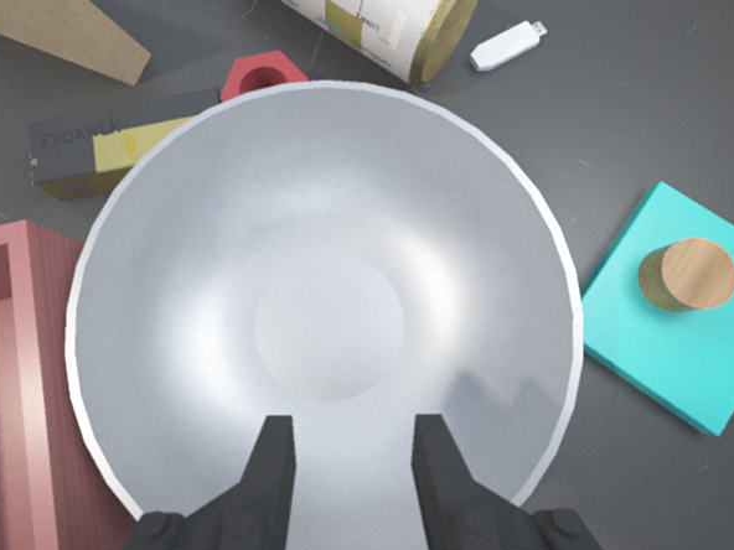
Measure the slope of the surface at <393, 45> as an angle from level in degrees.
77
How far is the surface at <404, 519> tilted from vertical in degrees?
25
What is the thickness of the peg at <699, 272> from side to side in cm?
3.2
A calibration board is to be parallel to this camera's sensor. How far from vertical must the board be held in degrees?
77
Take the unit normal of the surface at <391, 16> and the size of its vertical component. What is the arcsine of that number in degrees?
34
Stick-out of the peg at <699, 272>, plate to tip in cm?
1.4
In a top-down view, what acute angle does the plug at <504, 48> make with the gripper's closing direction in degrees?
28
